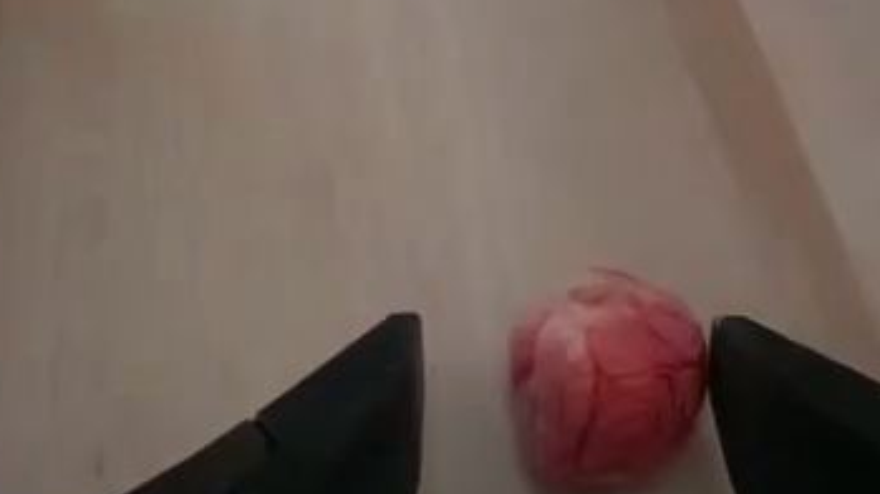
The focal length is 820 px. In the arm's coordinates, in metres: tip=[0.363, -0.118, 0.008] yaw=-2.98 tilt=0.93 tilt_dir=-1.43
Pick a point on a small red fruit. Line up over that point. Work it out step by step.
Small red fruit: at (611, 376)
Spot straight below the gripper: (567, 358)
Error right in the image ~ 0.004 m
Error up in the image ~ -0.006 m
Image right, in the arm's axes = (cos(yaw), sin(yaw)) = (cos(-2.98), sin(-2.98)) = (-0.987, -0.161)
Image up, in the arm's axes = (-sin(yaw), cos(yaw)) = (0.161, -0.987)
Move = error right * image right + error up * image up = 0.004 * (-0.987, -0.161) + (-0.006) * (0.161, -0.987) = (-0.005, 0.005) m
Goal = tip + move = (0.363, -0.118) + (-0.005, 0.005) = (0.358, -0.113) m
Distance to move = sqrt((-0.005)**2 + 0.005**2) = 0.007 m
Lined up before the move (within 0.02 m)? 0.007 < 0.02, so yes
